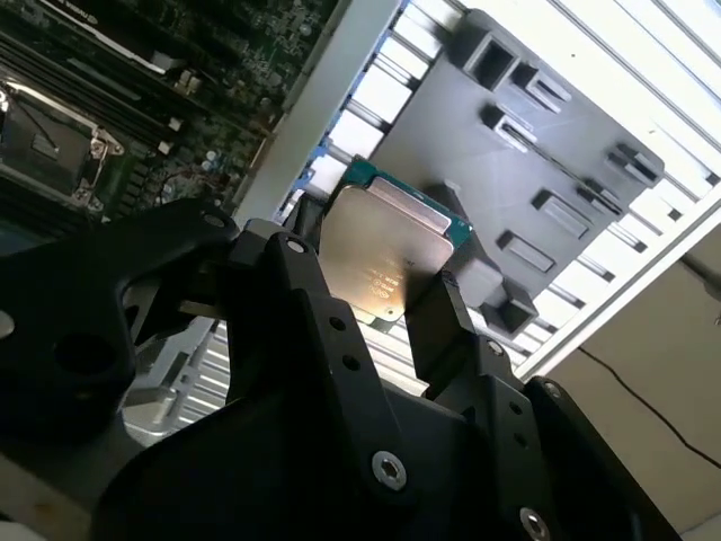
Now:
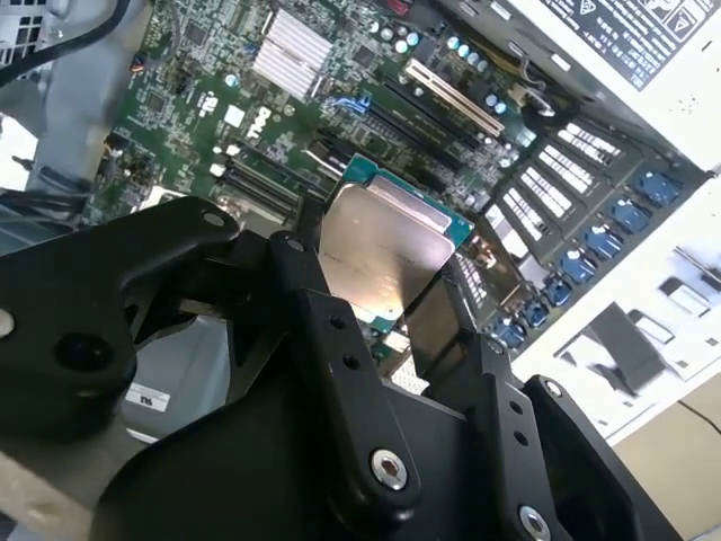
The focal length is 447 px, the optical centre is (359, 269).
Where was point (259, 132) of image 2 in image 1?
out of view
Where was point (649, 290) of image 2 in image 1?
[518, 204]
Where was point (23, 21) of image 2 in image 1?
out of view
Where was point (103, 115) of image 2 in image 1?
out of view
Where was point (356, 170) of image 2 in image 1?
moved
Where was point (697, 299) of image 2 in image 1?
[573, 214]
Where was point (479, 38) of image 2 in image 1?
out of view
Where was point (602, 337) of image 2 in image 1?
hidden
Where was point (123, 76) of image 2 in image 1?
out of view
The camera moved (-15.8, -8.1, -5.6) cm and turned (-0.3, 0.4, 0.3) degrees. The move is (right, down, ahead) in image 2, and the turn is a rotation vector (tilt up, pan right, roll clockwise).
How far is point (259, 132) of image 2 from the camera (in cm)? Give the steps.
In image 1: out of view, so can't triangulate
Estimated depth ~ 34.4 cm
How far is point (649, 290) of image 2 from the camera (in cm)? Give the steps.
In image 1: (518, 204)
Lens distortion: small
Corrected for the turn = (518, 204) rotated by (0.3, -0.4, -0.3) degrees = (514, 201)
Disparity in x = 514 - 649 = -135 px
Pixels from centre = 514 - 359 = 155 px
Depth = (focal length * move right - pixels from centre * move ahead) / disparity = (447 * (-15.8) - 155 * (-5.6)) / (-135) = (-7062.6 - (-868)) / (-135) = -6194.6 / (-135) = 45.9 cm
